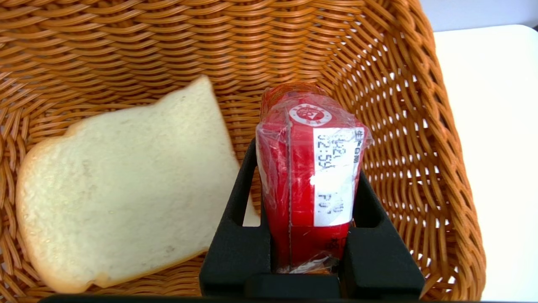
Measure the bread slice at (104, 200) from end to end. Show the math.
Actual size ~ 13.1 cm
Edge pixels: (21, 231), (234, 154)
Apparent size = sqrt((234 - 21)**2 + (231 - 154)**2) = 226 px
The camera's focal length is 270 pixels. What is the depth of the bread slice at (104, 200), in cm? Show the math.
Distance = focal length * actual size / apparent size = 270 * 13.1 / 226 = 15.7 cm
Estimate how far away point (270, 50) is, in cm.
18.3
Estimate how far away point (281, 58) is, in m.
0.190
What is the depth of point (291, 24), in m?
0.167
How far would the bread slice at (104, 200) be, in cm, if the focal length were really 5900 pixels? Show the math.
Distance = focal length * actual size / apparent size = 5900 * 13.1 / 226 = 342.0 cm
